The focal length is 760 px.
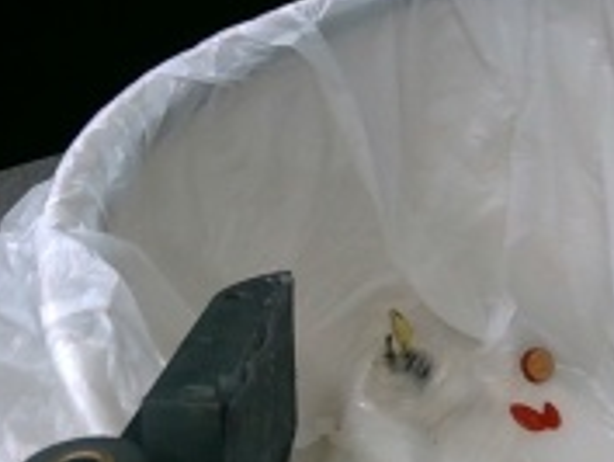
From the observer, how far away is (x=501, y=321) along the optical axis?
0.33 metres

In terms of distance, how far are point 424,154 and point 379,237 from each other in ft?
0.12

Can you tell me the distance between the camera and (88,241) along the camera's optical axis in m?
0.17

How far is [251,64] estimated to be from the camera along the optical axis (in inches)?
8.09

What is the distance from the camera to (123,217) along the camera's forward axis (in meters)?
0.19

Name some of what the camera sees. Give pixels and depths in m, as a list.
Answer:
- liner [504,123]: 0.263 m

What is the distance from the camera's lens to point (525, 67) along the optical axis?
24.6 cm

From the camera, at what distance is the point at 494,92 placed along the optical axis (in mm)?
253

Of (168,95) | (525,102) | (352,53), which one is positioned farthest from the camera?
(525,102)

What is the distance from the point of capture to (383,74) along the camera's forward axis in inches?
9.20

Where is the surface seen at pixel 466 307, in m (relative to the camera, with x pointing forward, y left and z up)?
(0.322, -0.070, -0.033)

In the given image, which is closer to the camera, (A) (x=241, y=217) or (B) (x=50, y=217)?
(B) (x=50, y=217)

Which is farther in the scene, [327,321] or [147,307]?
[327,321]

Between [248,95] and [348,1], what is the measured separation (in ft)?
0.13

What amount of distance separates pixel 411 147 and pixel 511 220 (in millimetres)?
63

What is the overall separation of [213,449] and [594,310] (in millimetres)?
270

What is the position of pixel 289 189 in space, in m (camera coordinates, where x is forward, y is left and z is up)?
(0.247, 0.005, 0.013)

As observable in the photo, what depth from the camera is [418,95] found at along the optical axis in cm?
24.8
